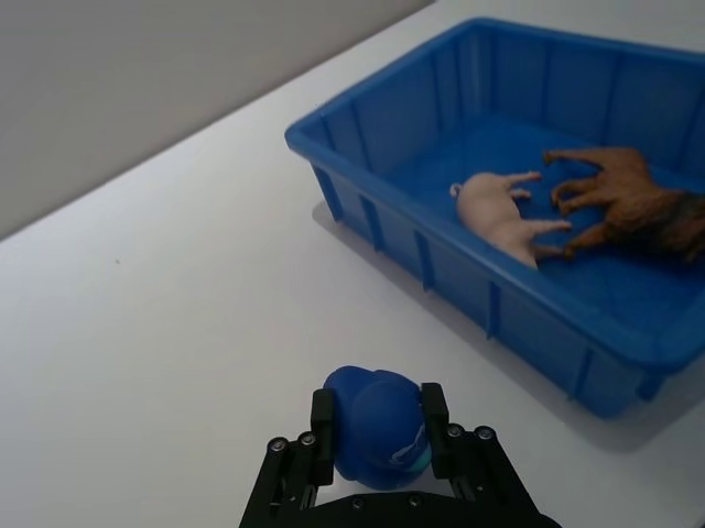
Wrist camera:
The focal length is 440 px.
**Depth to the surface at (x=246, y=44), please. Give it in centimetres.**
45.8

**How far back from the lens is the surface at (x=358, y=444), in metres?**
0.158

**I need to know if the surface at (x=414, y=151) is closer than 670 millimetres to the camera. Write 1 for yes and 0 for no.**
1

